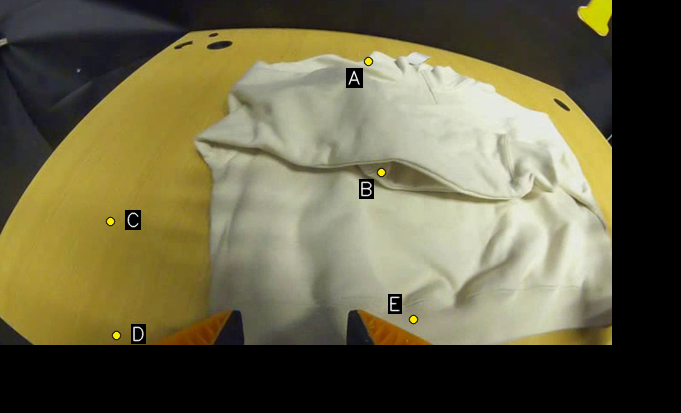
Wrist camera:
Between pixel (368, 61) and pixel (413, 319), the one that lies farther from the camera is pixel (368, 61).
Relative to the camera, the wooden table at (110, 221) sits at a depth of 8.1 inches.
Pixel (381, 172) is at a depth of 9.0 inches.
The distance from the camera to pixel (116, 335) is 5.3 inches.
